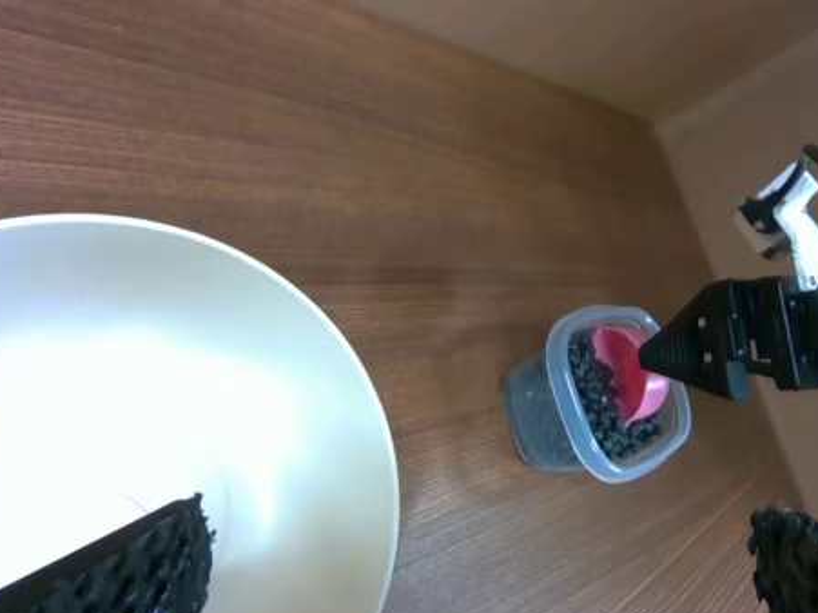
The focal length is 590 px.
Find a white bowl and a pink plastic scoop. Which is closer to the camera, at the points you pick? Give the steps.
White bowl: pixel (138, 378), depth: about 23.7 cm
Pink plastic scoop: pixel (642, 387), depth: about 42.6 cm
Comparison: 23.7 < 42.6
Closer: white bowl
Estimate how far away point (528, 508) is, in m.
0.41
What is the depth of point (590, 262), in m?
0.59
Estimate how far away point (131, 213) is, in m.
0.29
